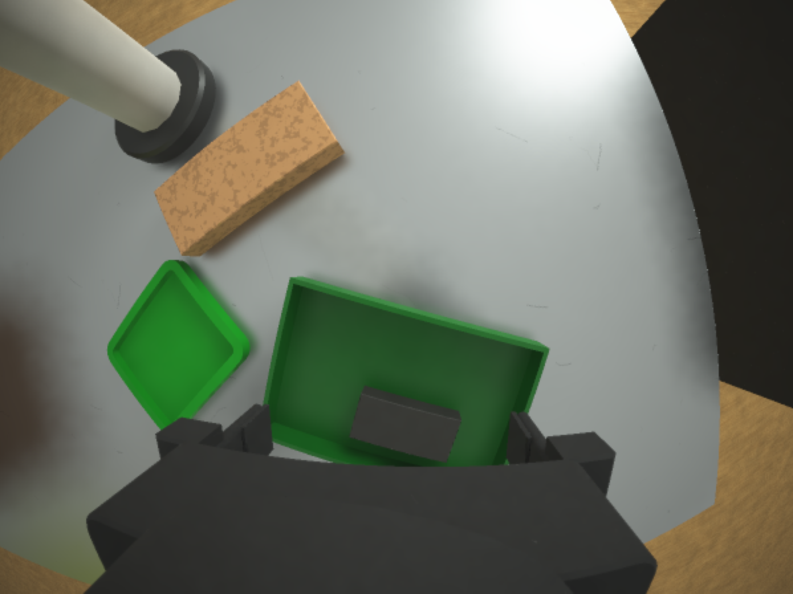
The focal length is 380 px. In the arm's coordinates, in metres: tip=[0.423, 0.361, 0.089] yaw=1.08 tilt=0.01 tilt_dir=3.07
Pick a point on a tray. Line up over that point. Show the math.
Tray: at (397, 362)
Spot straight below the gripper: (400, 366)
Offset right in the image ≈ -0.001 m
Offset up in the image ≈ 0.003 m
Image right, in the arm's axes = (cos(yaw), sin(yaw)) = (cos(1.08), sin(1.08)) = (0.471, 0.882)
Image up, in the arm's axes = (-sin(yaw), cos(yaw)) = (-0.882, 0.471)
Move = offset right × image right + offset up × image up = -0.001 × (0.471, 0.882) + 0.003 × (-0.882, 0.471) = (-0.003, 0.001) m
Target = tip + move = (0.423, 0.361) + (-0.003, 0.001) = (0.420, 0.362) m
Distance to move = √((-0.003)² + 0.001²) = 0.003 m
Lined up already (within 0.02 m)? 0.003 < 0.02, so yes
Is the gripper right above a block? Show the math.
Block: at (405, 424)
Spot straight below the gripper: (400, 366)
Offset right in the image ≈ 0.004 m
Offset up in the image ≈ -0.032 m
Image right, in the arm's axes = (cos(yaw), sin(yaw)) = (cos(1.08), sin(1.08)) = (0.471, 0.882)
Image up, in the arm's axes = (-sin(yaw), cos(yaw)) = (-0.882, 0.471)
Move = offset right × image right + offset up × image up = 0.004 × (0.471, 0.882) + (-0.032) × (-0.882, 0.471) = (0.030, -0.012) m
Target = tip + move = (0.423, 0.361) + (0.030, -0.012) = (0.453, 0.349) m
Distance to move = √(0.030² + (-0.012)²) = 0.032 m
Lined up (within 0.02 m)? 0.032 ≥ 0.02, so no
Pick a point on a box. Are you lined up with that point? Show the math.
Box: at (245, 170)
Spot straight below the gripper: (400, 366)
Offset right in the image ≈ -0.093 m
Offset up in the image ≈ 0.119 m
Image right, in the arm's axes = (cos(yaw), sin(yaw)) = (cos(1.08), sin(1.08)) = (0.471, 0.882)
Image up, in the arm's axes = (-sin(yaw), cos(yaw)) = (-0.882, 0.471)
Move = offset right × image right + offset up × image up = -0.093 × (0.471, 0.882) + 0.119 × (-0.882, 0.471) = (-0.149, -0.026) m
Target = tip + move = (0.423, 0.361) + (-0.149, -0.026) = (0.274, 0.335) m
Distance to move = √((-0.149)² + (-0.026)²) = 0.151 m
Lined up (within 0.02 m)? 0.151 ≥ 0.02, so no
